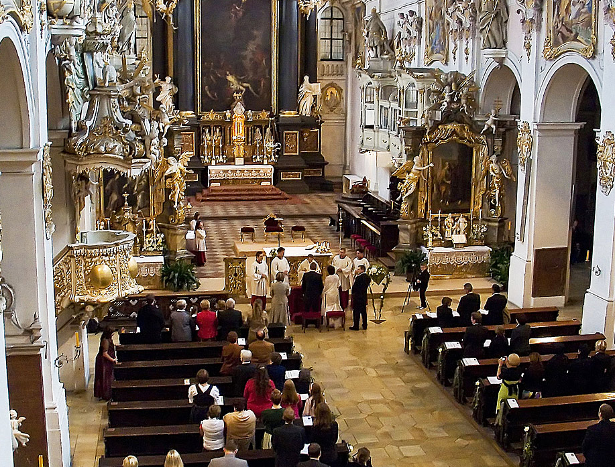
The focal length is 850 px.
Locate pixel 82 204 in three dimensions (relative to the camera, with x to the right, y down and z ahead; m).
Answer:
(-3.85, -0.49, 14.55)

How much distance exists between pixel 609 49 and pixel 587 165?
8.65 metres

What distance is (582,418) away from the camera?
37.8ft

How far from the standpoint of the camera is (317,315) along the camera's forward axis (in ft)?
56.7

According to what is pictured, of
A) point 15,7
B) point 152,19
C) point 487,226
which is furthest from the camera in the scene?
point 152,19

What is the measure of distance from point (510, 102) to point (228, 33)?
15.9m

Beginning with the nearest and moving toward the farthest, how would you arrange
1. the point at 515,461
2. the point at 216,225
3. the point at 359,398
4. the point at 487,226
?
the point at 515,461
the point at 359,398
the point at 487,226
the point at 216,225

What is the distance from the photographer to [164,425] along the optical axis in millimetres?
11216

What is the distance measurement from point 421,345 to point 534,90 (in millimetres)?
6185

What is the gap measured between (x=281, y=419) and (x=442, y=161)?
40.6ft

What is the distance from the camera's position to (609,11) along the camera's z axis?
1475 centimetres

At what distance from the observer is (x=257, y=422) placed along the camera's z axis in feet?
34.9

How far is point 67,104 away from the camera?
536 inches

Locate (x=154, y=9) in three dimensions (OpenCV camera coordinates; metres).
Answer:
(-5.93, -8.69, 32.89)

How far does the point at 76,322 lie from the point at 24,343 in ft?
11.3

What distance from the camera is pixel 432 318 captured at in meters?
15.6

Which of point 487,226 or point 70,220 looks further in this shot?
point 487,226

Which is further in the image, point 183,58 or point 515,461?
point 183,58

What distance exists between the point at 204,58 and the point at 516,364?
2473 cm

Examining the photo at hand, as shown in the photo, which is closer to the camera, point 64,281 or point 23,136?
point 23,136

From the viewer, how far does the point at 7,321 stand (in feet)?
33.2

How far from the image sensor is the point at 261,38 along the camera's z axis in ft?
112

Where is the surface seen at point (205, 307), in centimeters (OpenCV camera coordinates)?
(-168, 122, 1400)
